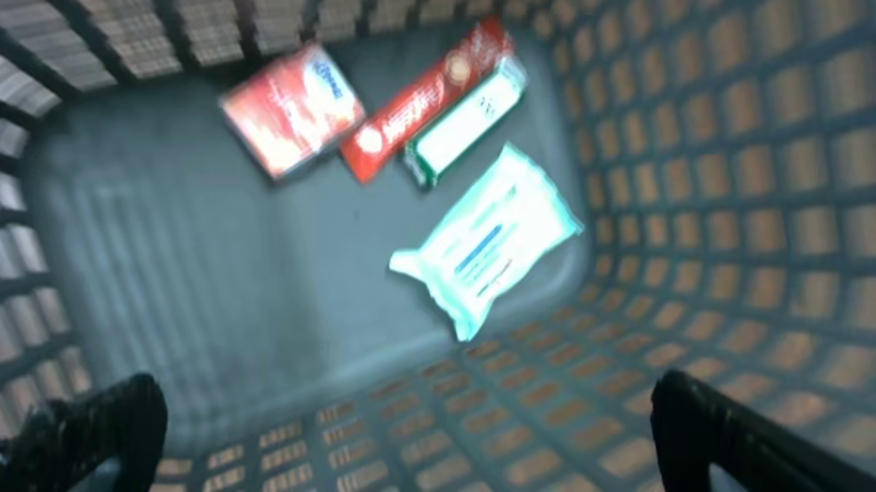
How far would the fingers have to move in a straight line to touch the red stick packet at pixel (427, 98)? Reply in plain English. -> The distance from the fingertips to the red stick packet at pixel (427, 98) is 26.4 centimeters.
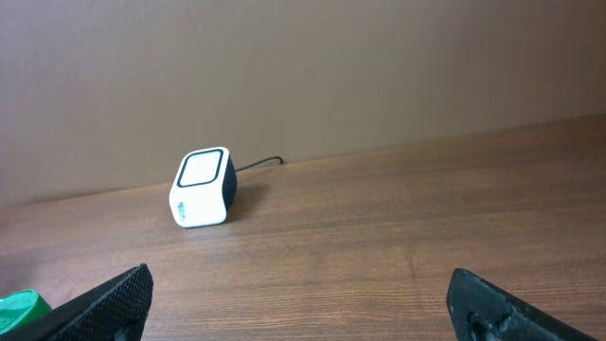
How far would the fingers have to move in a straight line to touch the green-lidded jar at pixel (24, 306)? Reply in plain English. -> The distance from the fingertips to the green-lidded jar at pixel (24, 306) is 33.2 centimeters.
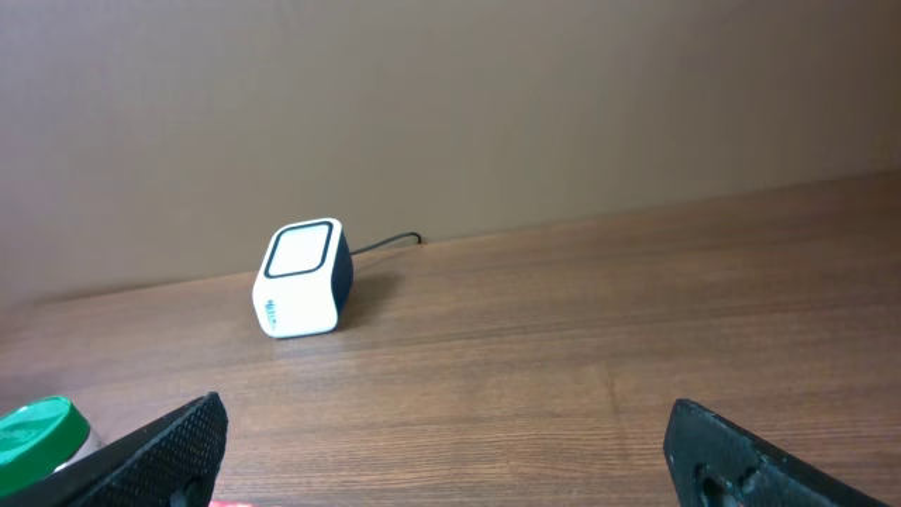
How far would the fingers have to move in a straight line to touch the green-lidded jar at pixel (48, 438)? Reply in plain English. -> The distance from the fingertips to the green-lidded jar at pixel (48, 438) is 33.0 centimeters.
